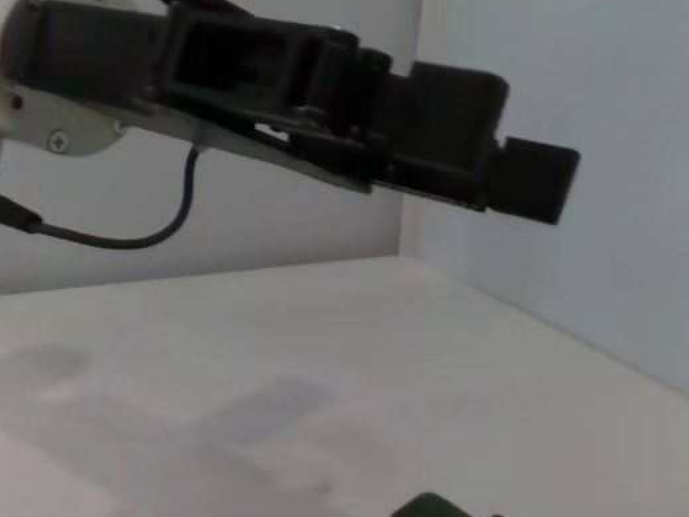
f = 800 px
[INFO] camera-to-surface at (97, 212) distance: 0.63 m
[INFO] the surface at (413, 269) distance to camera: 0.73 m
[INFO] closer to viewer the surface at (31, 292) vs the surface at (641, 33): the surface at (641, 33)
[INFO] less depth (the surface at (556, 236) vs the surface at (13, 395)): the surface at (13, 395)
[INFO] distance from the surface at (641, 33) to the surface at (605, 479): 0.27 m
